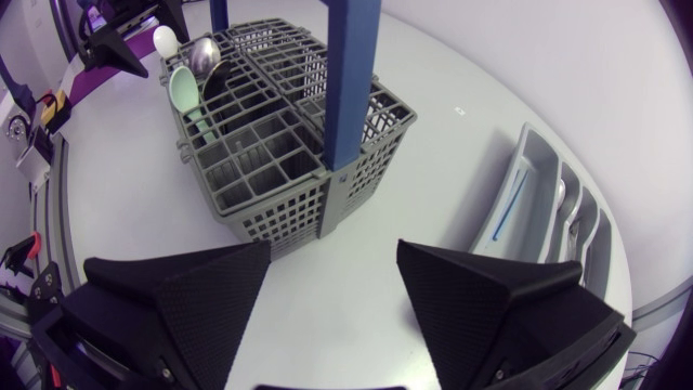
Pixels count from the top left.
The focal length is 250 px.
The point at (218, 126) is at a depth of 14.1 centimetres.
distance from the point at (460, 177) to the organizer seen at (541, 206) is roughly 13.7 centimetres
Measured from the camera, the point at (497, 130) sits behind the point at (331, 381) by 20.7 centimetres.
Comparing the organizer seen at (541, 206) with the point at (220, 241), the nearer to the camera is the point at (220, 241).
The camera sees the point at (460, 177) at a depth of 29.8 centimetres.
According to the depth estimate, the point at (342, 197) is 17.8 centimetres from the camera.
